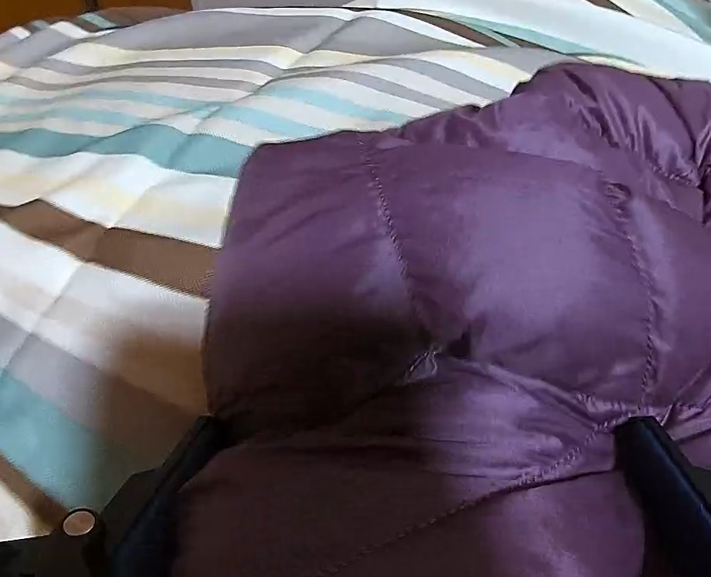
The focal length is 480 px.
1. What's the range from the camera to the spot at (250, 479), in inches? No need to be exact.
roughly 3 in
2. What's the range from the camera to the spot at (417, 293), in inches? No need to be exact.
roughly 4 in
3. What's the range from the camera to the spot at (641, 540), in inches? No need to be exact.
roughly 3 in
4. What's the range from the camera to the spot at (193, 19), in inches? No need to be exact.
roughly 11 in
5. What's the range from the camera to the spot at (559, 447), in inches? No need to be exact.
roughly 3 in
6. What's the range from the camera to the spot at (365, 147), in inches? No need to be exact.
roughly 4 in
